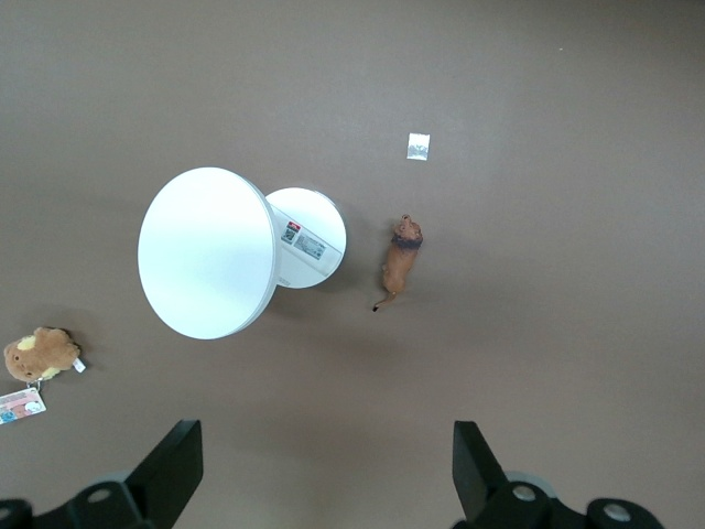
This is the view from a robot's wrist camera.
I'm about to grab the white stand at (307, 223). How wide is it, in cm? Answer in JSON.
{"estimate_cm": 10.1}
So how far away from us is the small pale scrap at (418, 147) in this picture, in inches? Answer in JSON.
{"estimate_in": 19.9}
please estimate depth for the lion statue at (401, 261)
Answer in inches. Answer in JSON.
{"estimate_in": 18.8}
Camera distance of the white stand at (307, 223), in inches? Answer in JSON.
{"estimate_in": 19.3}
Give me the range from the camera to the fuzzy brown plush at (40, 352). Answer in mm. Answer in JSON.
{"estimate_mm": 533}
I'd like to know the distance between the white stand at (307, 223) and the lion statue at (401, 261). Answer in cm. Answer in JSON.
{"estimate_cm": 11.5}
